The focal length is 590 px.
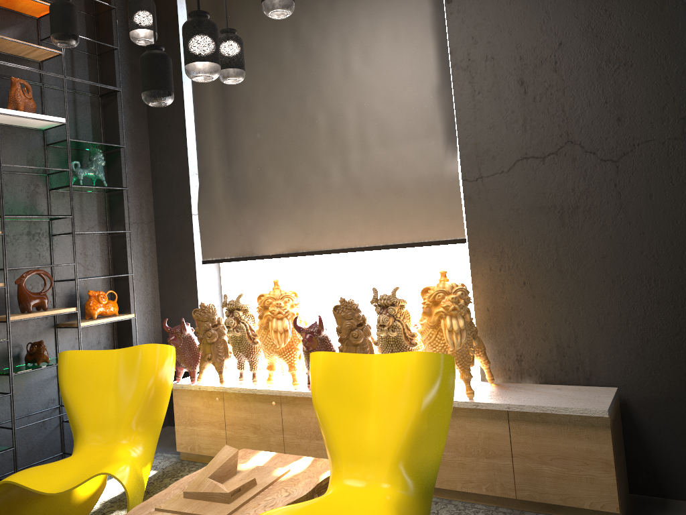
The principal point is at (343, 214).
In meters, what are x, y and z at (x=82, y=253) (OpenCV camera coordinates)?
(-2.01, 0.30, 4.57)

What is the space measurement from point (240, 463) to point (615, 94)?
2.64 m

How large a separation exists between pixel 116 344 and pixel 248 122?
2078mm

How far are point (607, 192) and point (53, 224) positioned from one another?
375 cm

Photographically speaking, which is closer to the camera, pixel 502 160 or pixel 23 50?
pixel 502 160

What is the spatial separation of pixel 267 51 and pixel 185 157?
112cm

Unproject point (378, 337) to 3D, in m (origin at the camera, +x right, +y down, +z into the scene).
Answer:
(0.19, 0.68, 3.26)

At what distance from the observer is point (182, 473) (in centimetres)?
374

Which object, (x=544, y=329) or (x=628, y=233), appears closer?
(x=628, y=233)

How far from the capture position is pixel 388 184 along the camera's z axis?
386 cm

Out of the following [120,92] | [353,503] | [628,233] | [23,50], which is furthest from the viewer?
[120,92]

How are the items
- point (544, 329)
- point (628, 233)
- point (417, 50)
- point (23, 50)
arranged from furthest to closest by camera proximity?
point (23, 50), point (417, 50), point (544, 329), point (628, 233)

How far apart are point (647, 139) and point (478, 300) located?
3.94 ft

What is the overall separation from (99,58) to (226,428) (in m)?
3.14

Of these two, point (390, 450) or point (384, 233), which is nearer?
point (390, 450)

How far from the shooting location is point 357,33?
4.00 metres

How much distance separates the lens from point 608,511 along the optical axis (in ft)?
8.62

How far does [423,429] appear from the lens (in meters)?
2.33

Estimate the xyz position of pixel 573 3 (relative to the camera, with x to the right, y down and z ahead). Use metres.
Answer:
(1.20, -1.10, 3.09)

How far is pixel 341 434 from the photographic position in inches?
96.7

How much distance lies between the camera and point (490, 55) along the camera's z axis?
3310mm

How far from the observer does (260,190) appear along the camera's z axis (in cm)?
437

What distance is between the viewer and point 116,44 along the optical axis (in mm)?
4821
